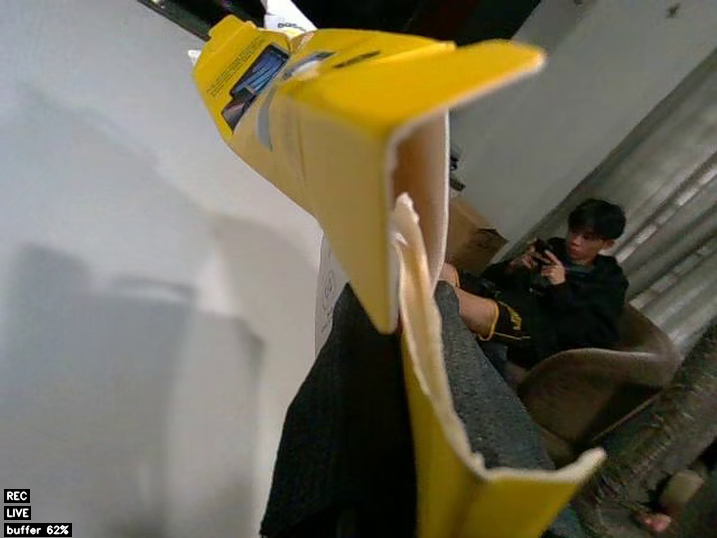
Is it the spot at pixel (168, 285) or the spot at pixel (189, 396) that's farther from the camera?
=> The spot at pixel (168, 285) is farther.
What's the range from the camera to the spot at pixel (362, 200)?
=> Somewhere near 73 mm.
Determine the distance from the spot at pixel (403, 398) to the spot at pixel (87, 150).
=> Estimated: 296 mm.
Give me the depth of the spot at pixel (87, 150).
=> Roughly 285 mm.
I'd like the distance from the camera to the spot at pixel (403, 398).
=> Maybe 67 mm.
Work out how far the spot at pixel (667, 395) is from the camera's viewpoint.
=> The camera is 917 mm from the spot at pixel (667, 395).
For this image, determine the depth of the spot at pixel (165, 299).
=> Looks like 232 mm.
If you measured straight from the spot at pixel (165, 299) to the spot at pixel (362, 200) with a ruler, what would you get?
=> roughly 190 mm
